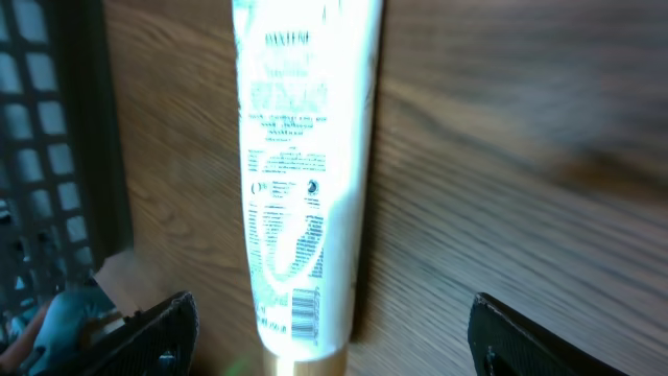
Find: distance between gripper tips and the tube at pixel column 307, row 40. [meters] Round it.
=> Around 0.11 meters.
